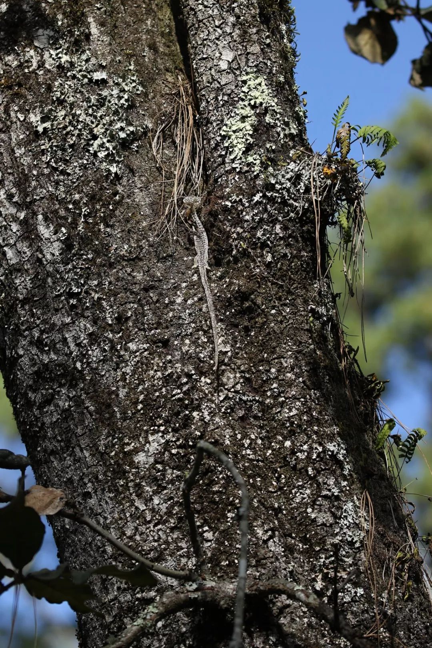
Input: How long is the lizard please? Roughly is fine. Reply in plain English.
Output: It comes to about 20 centimetres.
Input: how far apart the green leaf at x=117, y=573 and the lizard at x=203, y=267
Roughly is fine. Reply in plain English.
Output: Roughly 36 centimetres in a straight line.
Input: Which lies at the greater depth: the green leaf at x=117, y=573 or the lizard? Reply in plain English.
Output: The farther one is the lizard.
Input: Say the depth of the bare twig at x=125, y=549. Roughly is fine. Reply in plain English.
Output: Somewhere near 79 centimetres.
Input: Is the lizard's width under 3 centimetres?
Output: yes
